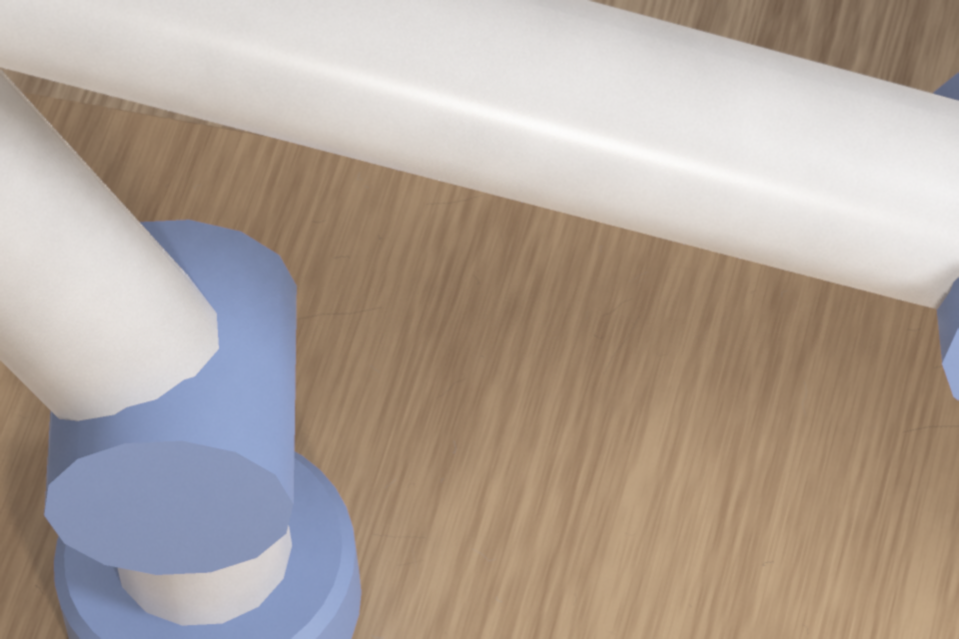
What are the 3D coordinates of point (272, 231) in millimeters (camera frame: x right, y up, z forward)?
(-76, 32, 1441)

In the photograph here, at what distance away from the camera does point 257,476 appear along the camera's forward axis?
3.969 feet

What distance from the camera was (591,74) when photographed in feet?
3.50

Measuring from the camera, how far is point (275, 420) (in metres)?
1.22

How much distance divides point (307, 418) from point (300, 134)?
0.33 metres

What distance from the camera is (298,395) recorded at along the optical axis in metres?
1.40

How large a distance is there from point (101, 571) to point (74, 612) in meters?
0.02

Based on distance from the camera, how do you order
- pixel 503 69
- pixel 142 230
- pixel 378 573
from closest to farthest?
pixel 503 69, pixel 142 230, pixel 378 573

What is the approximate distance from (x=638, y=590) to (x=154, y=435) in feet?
0.73

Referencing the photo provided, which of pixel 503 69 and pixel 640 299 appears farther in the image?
pixel 640 299

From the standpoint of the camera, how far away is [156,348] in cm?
119.3

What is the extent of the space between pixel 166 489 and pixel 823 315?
0.972 feet

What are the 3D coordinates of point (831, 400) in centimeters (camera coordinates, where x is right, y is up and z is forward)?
(12.3, -2.9, 138.6)

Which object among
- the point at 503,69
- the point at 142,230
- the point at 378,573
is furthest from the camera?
the point at 378,573

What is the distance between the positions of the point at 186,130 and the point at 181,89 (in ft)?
1.37

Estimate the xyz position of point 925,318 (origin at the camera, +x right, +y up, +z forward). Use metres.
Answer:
(0.158, 0.001, 1.405)

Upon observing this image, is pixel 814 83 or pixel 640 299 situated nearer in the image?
pixel 814 83

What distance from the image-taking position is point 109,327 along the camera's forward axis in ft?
3.86

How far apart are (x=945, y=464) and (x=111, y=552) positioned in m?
0.30

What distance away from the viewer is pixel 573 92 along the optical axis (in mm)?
1066

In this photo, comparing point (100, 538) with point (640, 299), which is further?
point (640, 299)

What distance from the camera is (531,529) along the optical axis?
4.466 ft

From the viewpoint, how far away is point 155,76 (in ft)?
3.45
